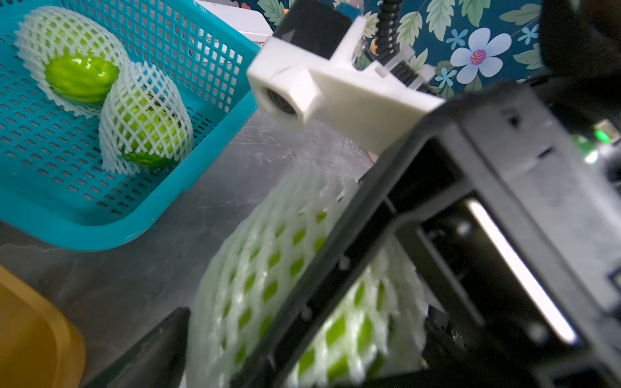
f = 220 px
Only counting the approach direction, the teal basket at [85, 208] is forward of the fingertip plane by twelve centimetres.
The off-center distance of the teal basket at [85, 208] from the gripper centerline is twenty-one centimetres to the left.
